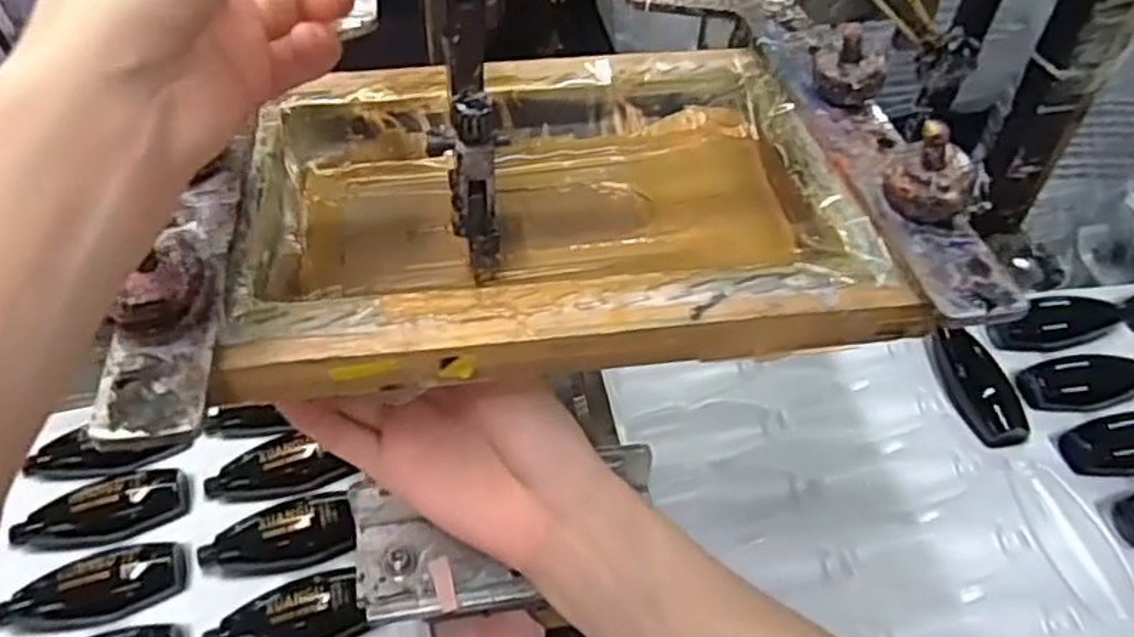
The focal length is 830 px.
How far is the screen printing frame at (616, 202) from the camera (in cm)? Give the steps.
Edges: (213, 365), (930, 311)
Real size ≈ 28.8 cm
Size in pixels = √((930 − 213)² + (365 − 311)²) = 719 px
Distance = focal length × real size / size in pixels = 830 × 28.8 / 719 = 33.2 cm
